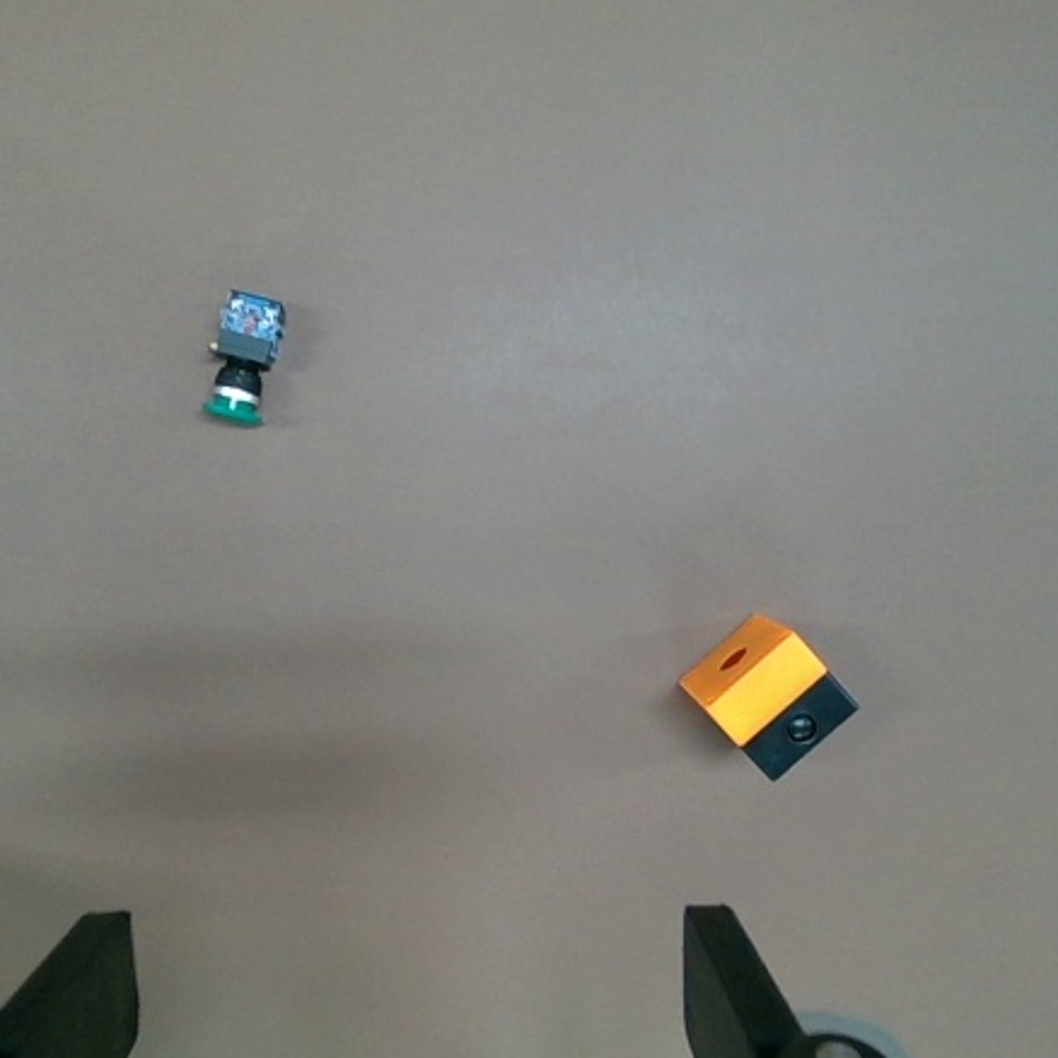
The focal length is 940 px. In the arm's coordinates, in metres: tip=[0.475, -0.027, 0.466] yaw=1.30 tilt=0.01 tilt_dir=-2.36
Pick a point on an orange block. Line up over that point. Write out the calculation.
Orange block: pixel (764, 665)
Spot straight below the gripper: (454, 594)
Error right in the picture: about 0.189 m
Error up in the picture: about -0.037 m
Picture right, in the arm's axes = (cos(yaw), sin(yaw)) = (cos(1.30), sin(1.30)) = (0.267, 0.964)
Picture up, in the arm's axes = (-sin(yaw), cos(yaw)) = (-0.964, 0.267)
Move = error right * picture right + error up * picture up = 0.189 * (0.267, 0.964) + (-0.037) * (-0.964, 0.267) = (0.086, 0.172) m
Target = tip + move = (0.475, -0.027) + (0.086, 0.172) = (0.561, 0.145) m
Distance to move = sqrt(0.086^2 + 0.172^2) = 0.192 m
Lined up before moving (within 0.02 m)? 0.192 >= 0.02, so no
